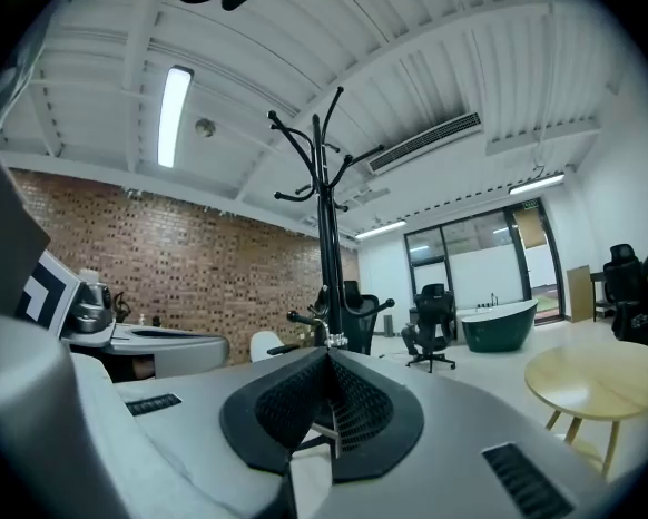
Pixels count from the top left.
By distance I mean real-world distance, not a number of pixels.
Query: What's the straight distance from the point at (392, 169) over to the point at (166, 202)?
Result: I'd say 612.1 cm.
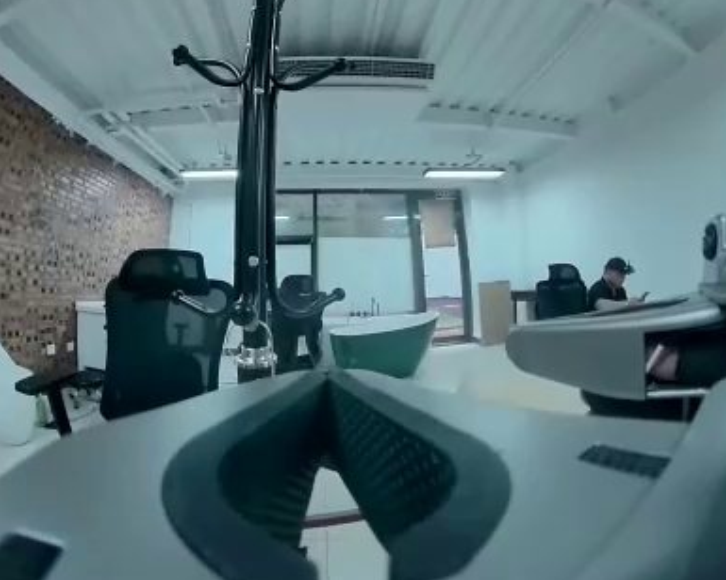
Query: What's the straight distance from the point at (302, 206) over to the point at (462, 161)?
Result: I'd say 548.7 cm.
